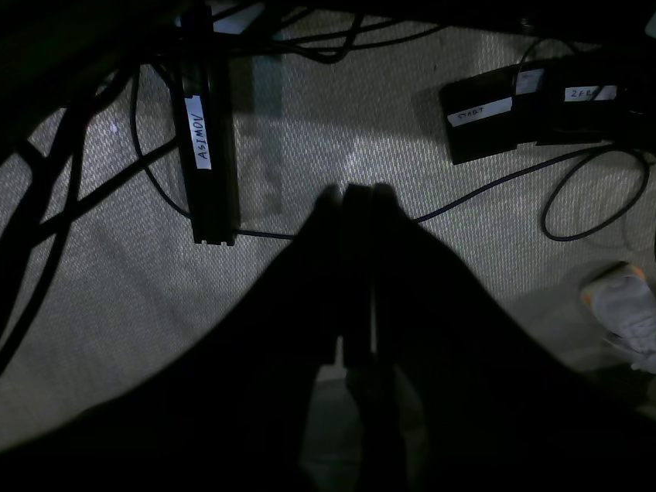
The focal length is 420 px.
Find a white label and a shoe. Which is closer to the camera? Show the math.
White label: at (194, 108), depth ≈ 47.2 cm
Shoe: at (617, 295), depth ≈ 75.7 cm
Depths: 47.2 < 75.7
Closer to the camera: white label
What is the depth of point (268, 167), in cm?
58.7
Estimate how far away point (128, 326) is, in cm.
66.7
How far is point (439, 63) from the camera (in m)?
0.531
